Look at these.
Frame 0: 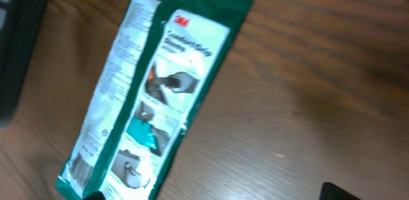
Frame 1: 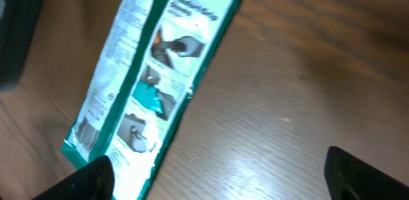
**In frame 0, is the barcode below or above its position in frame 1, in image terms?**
Below.

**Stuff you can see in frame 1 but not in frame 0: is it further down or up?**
Down.

